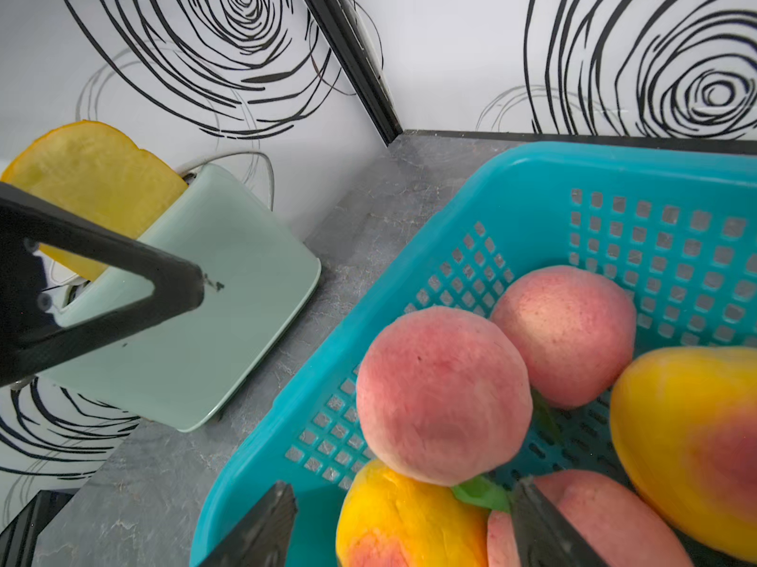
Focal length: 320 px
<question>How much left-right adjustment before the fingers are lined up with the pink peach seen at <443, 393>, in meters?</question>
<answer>0.014 m right</answer>
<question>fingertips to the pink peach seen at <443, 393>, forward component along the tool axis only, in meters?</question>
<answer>0.028 m</answer>
